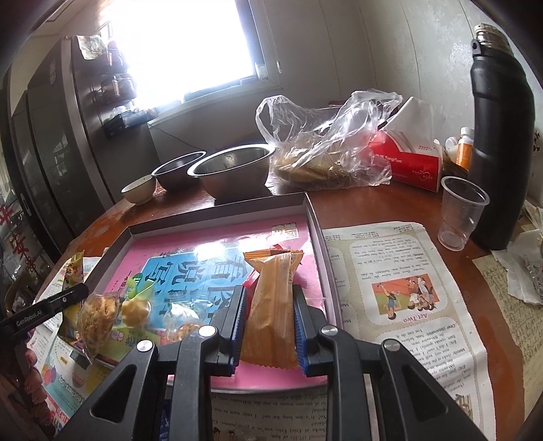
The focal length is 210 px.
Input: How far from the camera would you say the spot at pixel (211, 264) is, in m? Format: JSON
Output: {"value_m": 0.231}
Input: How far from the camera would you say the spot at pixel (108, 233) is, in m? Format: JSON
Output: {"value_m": 0.405}
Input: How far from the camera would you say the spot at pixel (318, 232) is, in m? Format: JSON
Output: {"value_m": 0.201}
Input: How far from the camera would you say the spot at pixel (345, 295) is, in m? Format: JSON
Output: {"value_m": 0.175}
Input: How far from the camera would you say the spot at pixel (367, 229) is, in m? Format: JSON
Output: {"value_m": 0.242}
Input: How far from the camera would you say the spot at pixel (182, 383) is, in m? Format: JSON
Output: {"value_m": 0.049}
